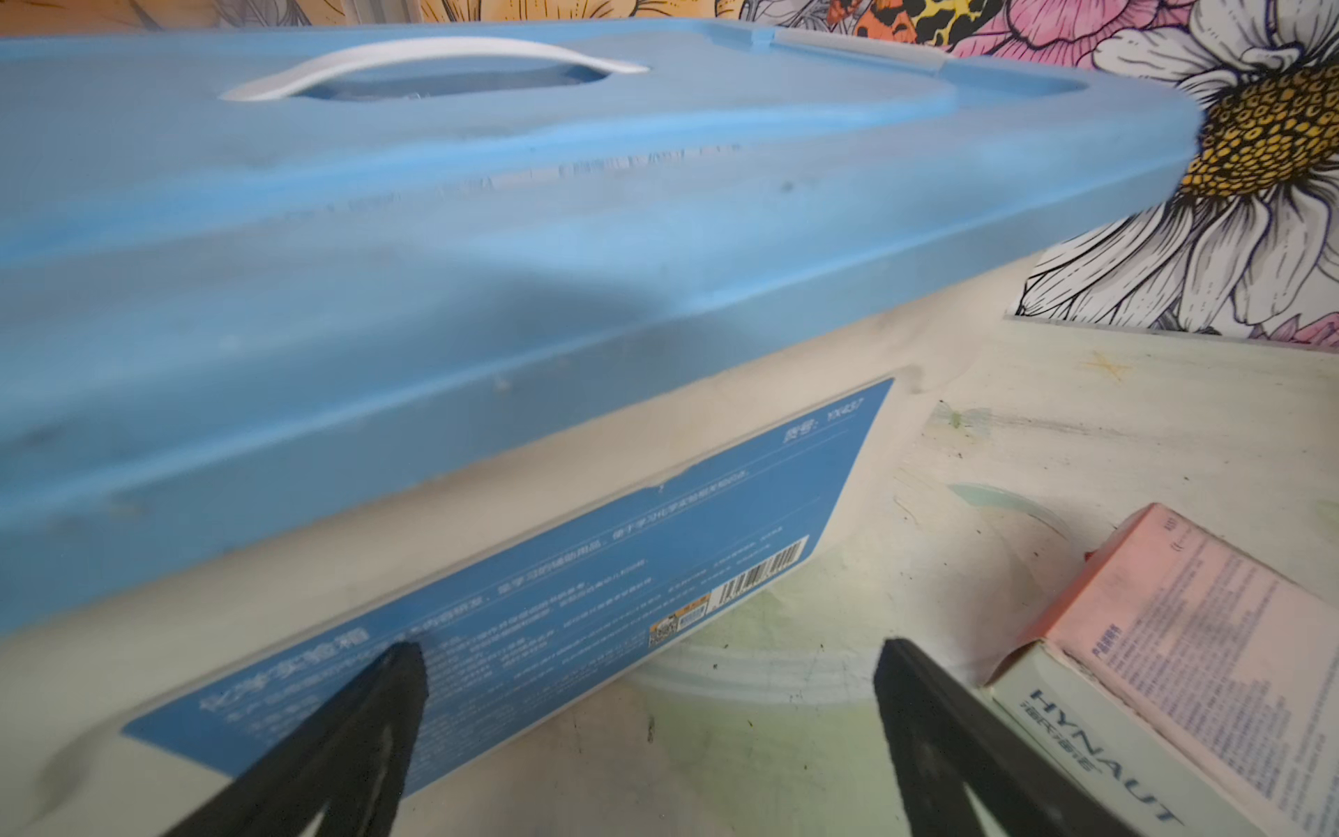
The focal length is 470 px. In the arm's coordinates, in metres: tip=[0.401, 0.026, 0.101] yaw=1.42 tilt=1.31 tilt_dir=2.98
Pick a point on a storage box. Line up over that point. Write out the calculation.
Storage box: at (1169, 684)
Going straight down, the gripper lands at: (651, 792)
Offset right in the image ≈ 0.163 m
Offset up in the image ≈ 0.017 m
Image right, in the arm's axes = (cos(yaw), sin(yaw)) = (cos(1.42), sin(1.42)) = (0.150, 0.989)
Image up, in the arm's axes = (-sin(yaw), cos(yaw)) = (-0.989, 0.150)
Move = offset right * image right + offset up * image up = 0.163 * (0.150, 0.989) + 0.017 * (-0.989, 0.150) = (0.008, 0.164) m
Goal = tip + move = (0.401, 0.026) + (0.008, 0.164) = (0.409, 0.190) m
Length of the move = sqrt(0.008^2 + 0.164^2) = 0.164 m
Lined up already (within 0.02 m)? 0.164 >= 0.02, so no
